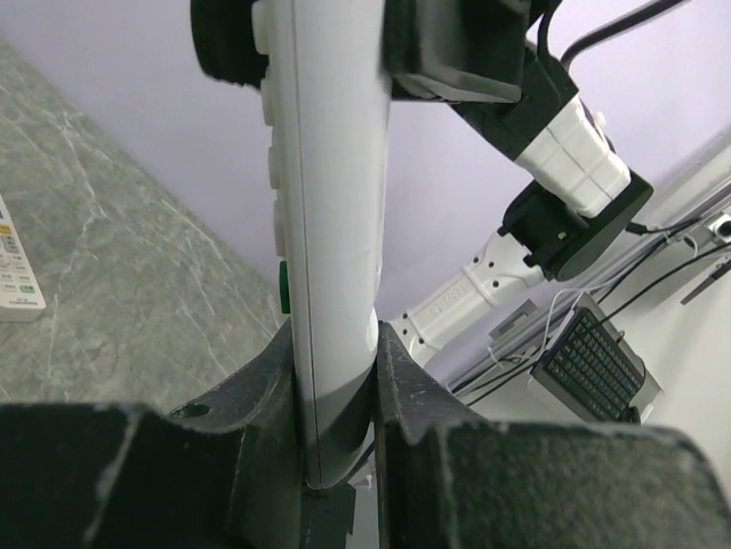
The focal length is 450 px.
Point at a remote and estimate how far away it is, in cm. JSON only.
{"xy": [326, 229], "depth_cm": 7.8}
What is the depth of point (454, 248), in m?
0.80
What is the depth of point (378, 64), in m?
0.07
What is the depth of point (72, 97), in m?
0.71
